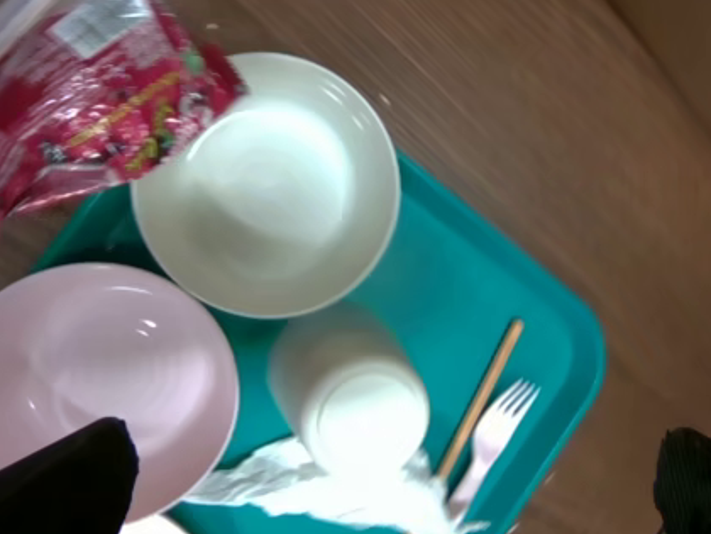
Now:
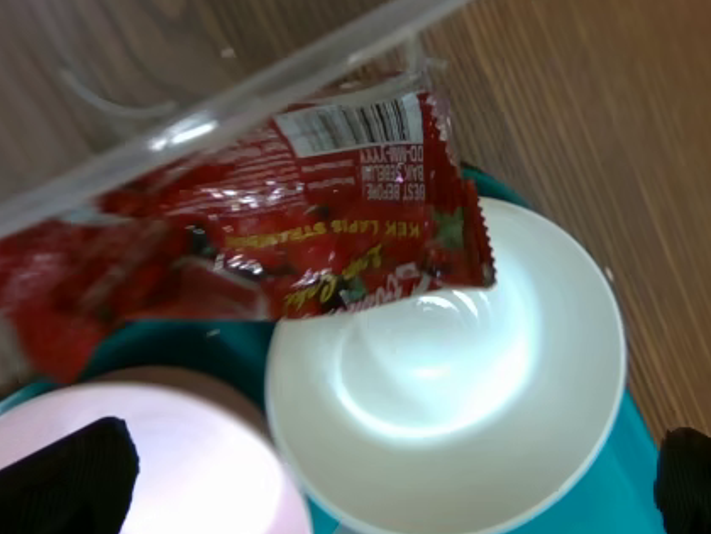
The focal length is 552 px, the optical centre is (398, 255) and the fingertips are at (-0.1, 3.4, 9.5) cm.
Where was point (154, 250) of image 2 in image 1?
[20, 163]
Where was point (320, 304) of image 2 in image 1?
[152, 159]
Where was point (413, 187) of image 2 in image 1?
[161, 45]
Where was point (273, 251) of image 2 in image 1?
[102, 137]
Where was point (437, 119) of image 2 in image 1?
out of view
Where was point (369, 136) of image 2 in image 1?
[120, 24]
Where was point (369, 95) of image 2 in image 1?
out of view
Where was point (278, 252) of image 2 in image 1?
[105, 136]
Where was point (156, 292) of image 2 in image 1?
[32, 187]
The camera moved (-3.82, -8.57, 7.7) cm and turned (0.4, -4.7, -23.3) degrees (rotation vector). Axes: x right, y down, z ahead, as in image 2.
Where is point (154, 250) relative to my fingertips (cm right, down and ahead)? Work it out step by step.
Same point in image 1: (20, 163)
Lens distortion: small
Corrected for the turn = (20, 163) rotated by (-0.4, 4.7, 23.3) degrees = (144, 45)
Parallax in y = 45 - 250 = -205 px
Pixels from centre = 45 - 255 = -210 px
Depth = (focal length * move down - pixels from centre * move ahead) / parallax = (552 * (-8.57) - (-210) * 7.7) / (-205) = (-4730.64 - (-1617)) / (-205) = -3113.64 / (-205) = 15.2 cm
Right of the camera = (x - centre x) * depth / focal length = (154 - 398) * 15.2 / 552 = -6.7 cm
Down from the camera = (y - centre y) * depth / focal length = (250 - 255) * 15.2 / 552 = -0.1 cm
From the fingertips = (right, down, depth) - fingertips = (-6.7, -0.1, 15.2) - (-0.1, 3.4, 9.5) = (-6.6, -3.5, 5.7) cm
Between the fingers? no
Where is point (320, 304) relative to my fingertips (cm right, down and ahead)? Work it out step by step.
Same point in image 1: (152, 159)
Lens distortion: small
Corrected for the turn = (152, 159) rotated by (-0.4, 4.7, 23.3) degrees = (258, 88)
Parallax in y = 88 - 304 = -216 px
Pixels from centre = 88 - 255 = -167 px
Depth = (focal length * move down - pixels from centre * move ahead) / parallax = (552 * (-8.57) - (-167) * 7.7) / (-216) = (-4730.64 - (-1285.9)) / (-216) = -3444.74 / (-216) = 15.9 cm
Right of the camera = (x - centre x) * depth / focal length = (320 - 398) * 15.9 / 552 = -2.2 cm
Down from the camera = (y - centre y) * depth / focal length = (304 - 255) * 15.9 / 552 = 1.4 cm
From the fingertips = (right, down, depth) - fingertips = (-2.2, 1.4, 15.9) - (-0.1, 3.4, 9.5) = (-2.1, -2.0, 6.4) cm
Between the fingers? no
